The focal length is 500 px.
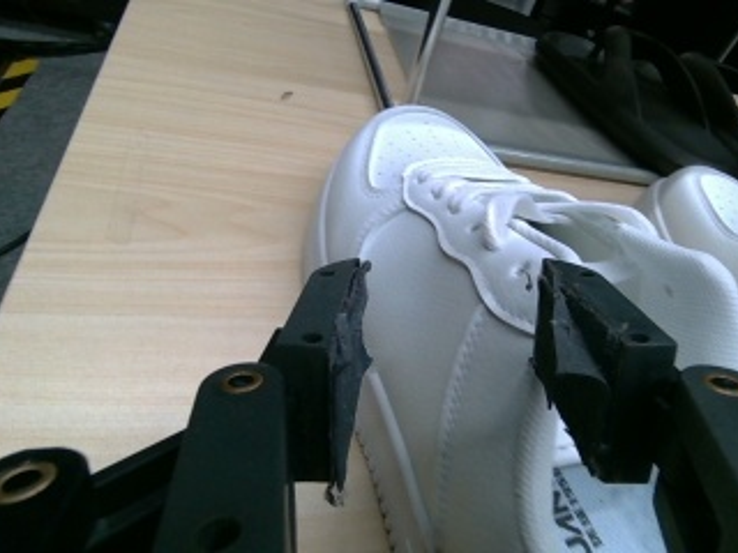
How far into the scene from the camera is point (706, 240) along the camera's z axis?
0.831ft

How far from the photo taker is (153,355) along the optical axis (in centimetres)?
19.4

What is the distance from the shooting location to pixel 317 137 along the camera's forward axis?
1.051 feet

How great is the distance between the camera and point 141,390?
0.184m

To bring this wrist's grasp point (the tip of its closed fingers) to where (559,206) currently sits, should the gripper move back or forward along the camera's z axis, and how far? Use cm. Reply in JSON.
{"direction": "forward", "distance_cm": 5.1}

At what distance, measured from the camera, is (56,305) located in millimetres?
200

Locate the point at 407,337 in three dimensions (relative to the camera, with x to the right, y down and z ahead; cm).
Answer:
(1.2, 1.8, 15.1)

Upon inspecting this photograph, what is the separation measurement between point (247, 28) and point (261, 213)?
0.222 meters

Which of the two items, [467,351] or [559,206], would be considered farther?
[559,206]

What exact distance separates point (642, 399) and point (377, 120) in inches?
7.82

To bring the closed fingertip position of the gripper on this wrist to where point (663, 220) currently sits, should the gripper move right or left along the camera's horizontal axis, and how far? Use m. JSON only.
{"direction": "right", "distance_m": 0.153}

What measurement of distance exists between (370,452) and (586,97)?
388 millimetres

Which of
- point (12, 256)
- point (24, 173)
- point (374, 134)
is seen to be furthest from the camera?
point (24, 173)

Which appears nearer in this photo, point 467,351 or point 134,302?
point 467,351

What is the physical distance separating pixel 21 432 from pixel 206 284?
3.24 inches

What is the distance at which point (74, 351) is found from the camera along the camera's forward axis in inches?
7.45

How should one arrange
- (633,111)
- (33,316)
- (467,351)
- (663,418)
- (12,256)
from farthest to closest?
(12,256)
(633,111)
(33,316)
(467,351)
(663,418)

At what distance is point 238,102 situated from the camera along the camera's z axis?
0.327 metres

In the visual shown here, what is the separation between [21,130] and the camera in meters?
1.188

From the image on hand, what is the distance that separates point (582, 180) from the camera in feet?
1.189

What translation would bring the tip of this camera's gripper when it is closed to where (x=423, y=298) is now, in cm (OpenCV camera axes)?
(-0.2, -0.1, 4.1)

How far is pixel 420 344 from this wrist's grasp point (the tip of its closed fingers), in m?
0.033

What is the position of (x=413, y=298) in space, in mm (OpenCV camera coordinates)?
(14, 7, 158)

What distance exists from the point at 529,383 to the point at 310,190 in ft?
0.680

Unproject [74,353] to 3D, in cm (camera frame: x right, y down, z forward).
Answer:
(-10.5, 2.8, 18.8)
